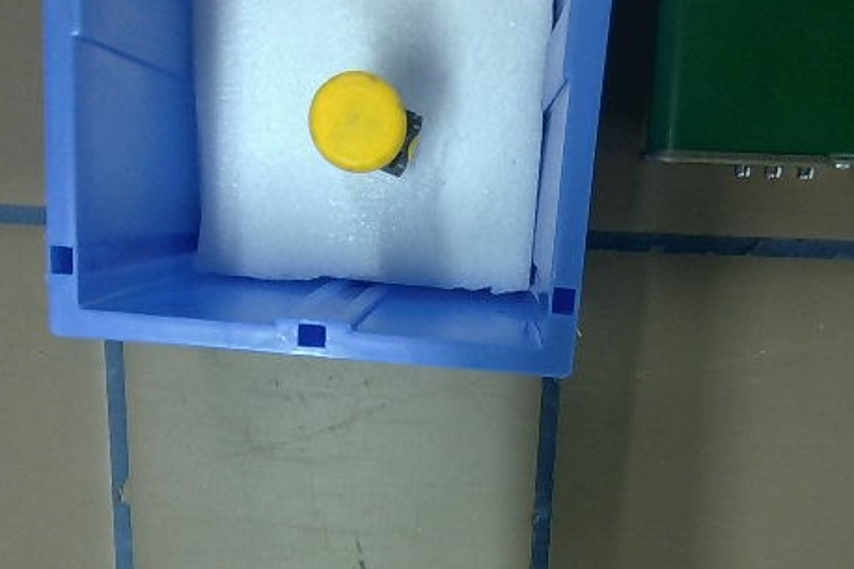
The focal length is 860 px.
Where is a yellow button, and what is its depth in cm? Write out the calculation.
Pixel: (358, 114)
Edges: (357, 71), (357, 170)
Span in pixels = 170 − 71 = 99 px
Actual span ≈ 3.8 cm
Distance = focal length × actual span ÷ span in pixels = 860 × 3.8 ÷ 99 = 33.0 cm
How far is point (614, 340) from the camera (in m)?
0.472
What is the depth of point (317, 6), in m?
0.401
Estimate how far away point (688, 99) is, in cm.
37.4
